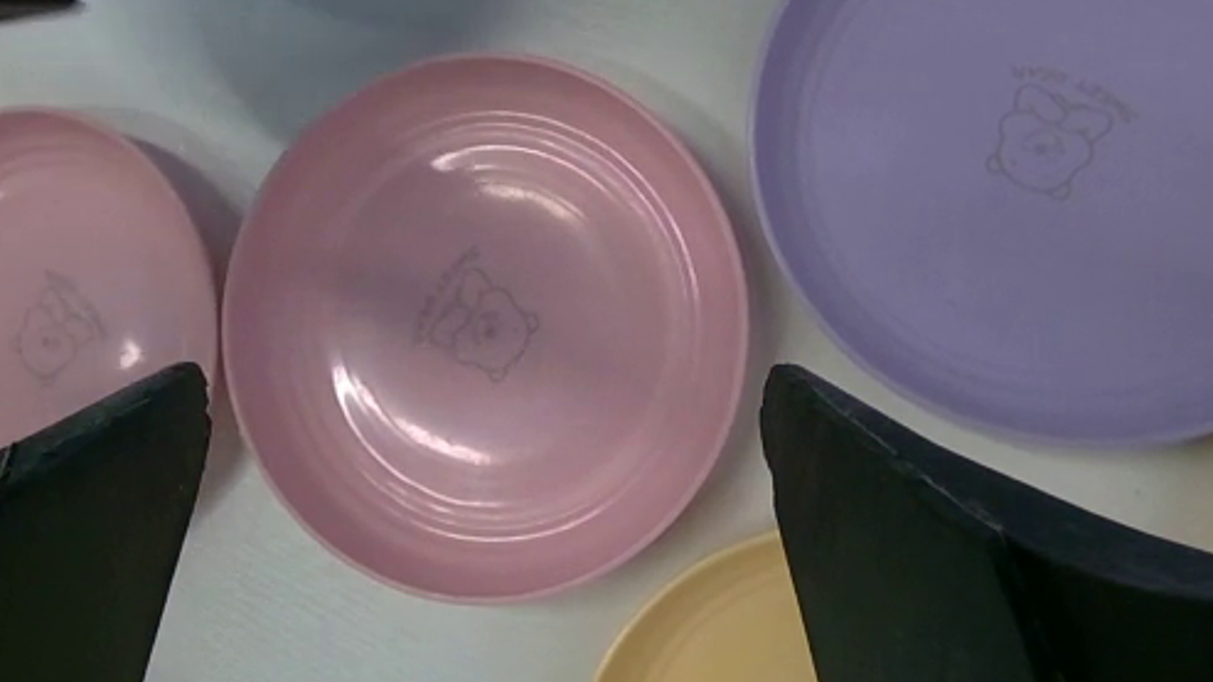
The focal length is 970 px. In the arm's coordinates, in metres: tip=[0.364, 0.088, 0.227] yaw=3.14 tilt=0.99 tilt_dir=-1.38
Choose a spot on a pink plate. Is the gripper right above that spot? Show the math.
Pink plate: at (483, 323)
Going straight down, the gripper lands at: (670, 362)
Offset right in the picture ≈ -0.071 m
Offset up in the picture ≈ 0.014 m
Picture right, in the arm's axes = (cos(yaw), sin(yaw)) = (cos(3.14), sin(3.14)) = (-1.000, 0.002)
Picture up, in the arm's axes = (-sin(yaw), cos(yaw)) = (-0.002, -1.000)
Move = offset right × picture right + offset up × picture up = -0.071 × (-1.000, 0.002) + 0.014 × (-0.002, -1.000) = (0.071, -0.014) m
Target = tip + move = (0.364, 0.088) + (0.071, -0.014) = (0.435, 0.074) m
Distance to move = √(0.071² + (-0.014)²) = 0.072 m
Lined up (within 0.02 m)? 0.072 ≥ 0.02, so no
